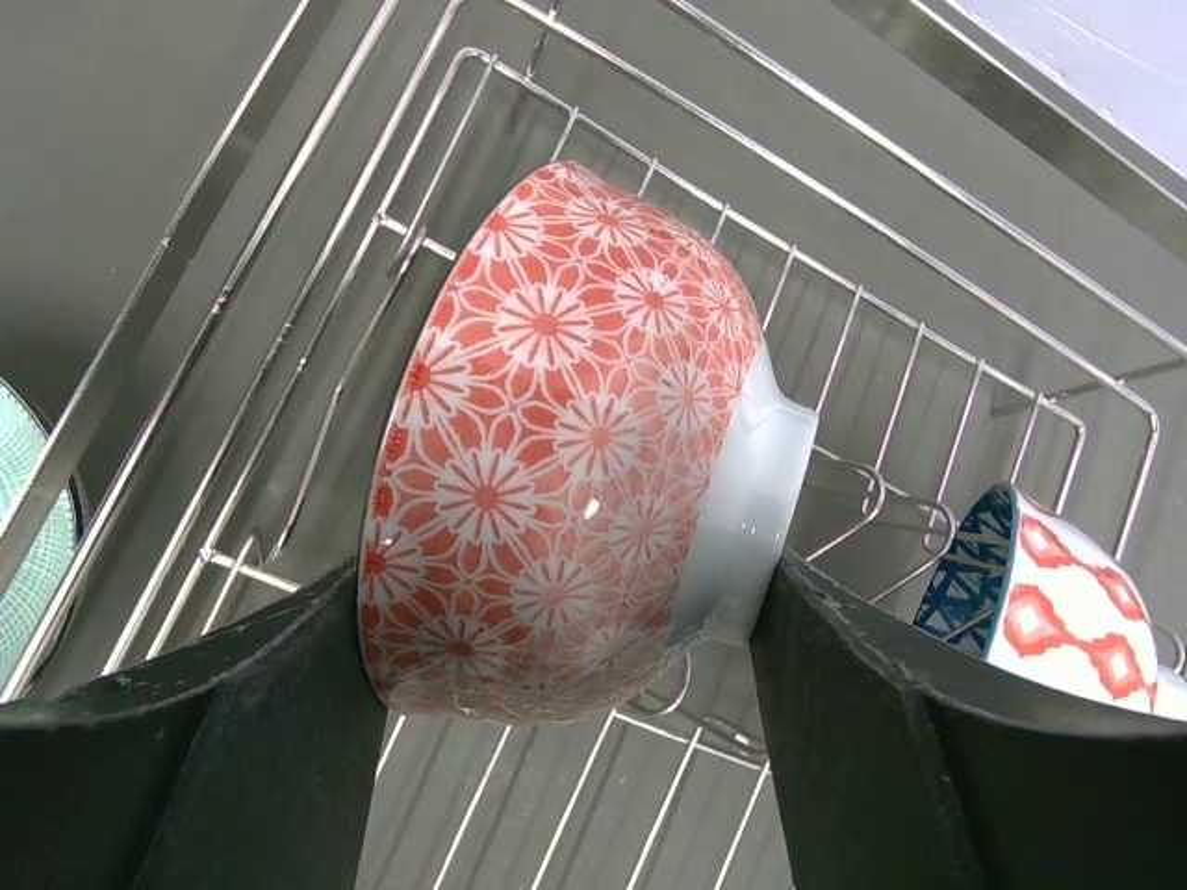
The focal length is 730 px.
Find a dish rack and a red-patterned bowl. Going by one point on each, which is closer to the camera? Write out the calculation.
Dish rack: pixel (488, 106), depth ≈ 25.0 cm
Red-patterned bowl: pixel (590, 468), depth ≈ 10.2 cm
Comparison: 10.2 < 25.0
Answer: red-patterned bowl
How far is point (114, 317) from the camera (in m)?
0.22
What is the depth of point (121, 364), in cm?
12.7
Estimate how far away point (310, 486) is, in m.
0.23
